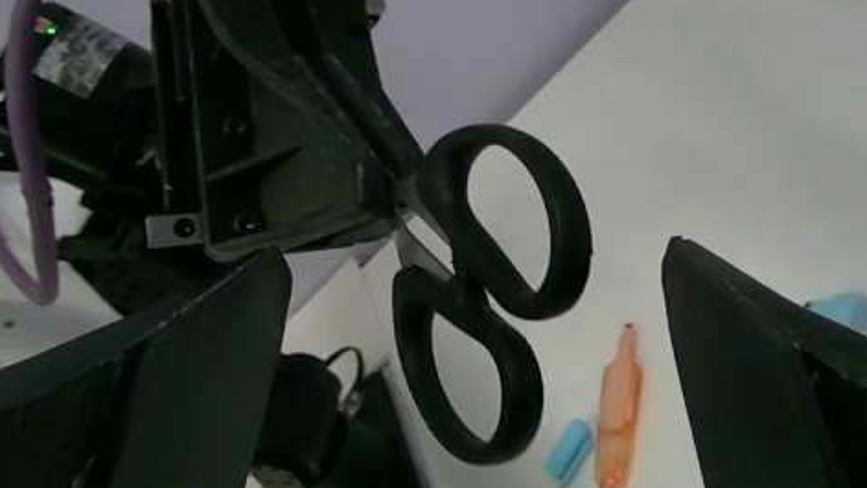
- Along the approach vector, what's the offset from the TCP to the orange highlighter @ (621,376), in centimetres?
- 12.1 centimetres more.
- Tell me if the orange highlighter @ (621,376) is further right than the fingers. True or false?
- true
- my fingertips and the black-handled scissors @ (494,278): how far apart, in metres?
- Something like 0.006 metres.
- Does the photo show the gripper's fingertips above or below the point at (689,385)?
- The gripper's fingertips appear above the point at (689,385) in the photo.
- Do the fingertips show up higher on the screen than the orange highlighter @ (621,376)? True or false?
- True.
